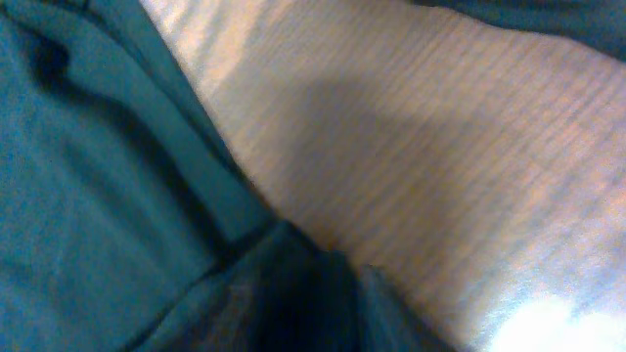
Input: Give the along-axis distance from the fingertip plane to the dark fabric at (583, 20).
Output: 2.7 centimeters
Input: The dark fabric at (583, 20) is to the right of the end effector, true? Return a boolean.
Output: true
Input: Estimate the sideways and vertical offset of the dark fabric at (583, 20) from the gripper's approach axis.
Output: right by 7.6 centimeters, up by 7.4 centimeters
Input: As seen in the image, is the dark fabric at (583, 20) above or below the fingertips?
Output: above
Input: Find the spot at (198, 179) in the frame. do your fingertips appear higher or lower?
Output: lower
